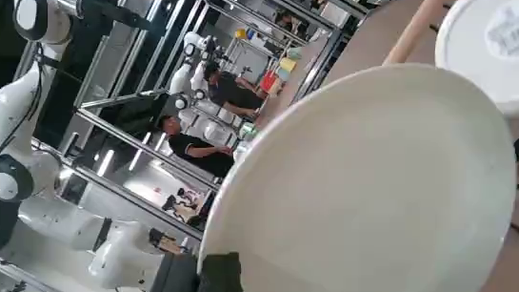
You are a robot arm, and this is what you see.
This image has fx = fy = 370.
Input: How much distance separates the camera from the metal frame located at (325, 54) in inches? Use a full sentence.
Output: The range from the camera to the metal frame located at (325, 54) is 80.9 inches.
